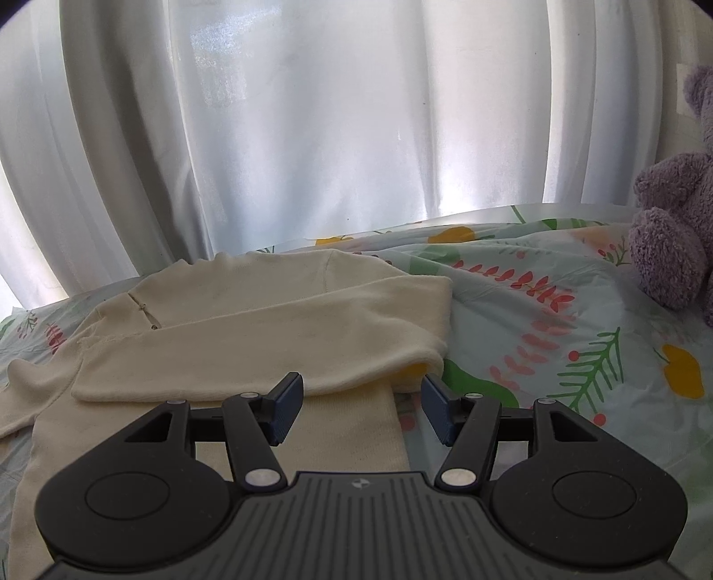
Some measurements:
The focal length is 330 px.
How far is the sweater at (250, 321) from where the picture was taken?
about 315 millimetres

Any idea how far the sweater at (250, 321) is from pixel (408, 205)?
about 287 millimetres

What's the depth of pixel (172, 357) in this frame?
about 290 millimetres

Can you tell me which is farther away, pixel (281, 345) or pixel (408, 205)?
pixel (408, 205)

Is the distance from the camera to pixel (460, 132) smaller than the distance from the camera to pixel (403, 29)? Yes or no?
no

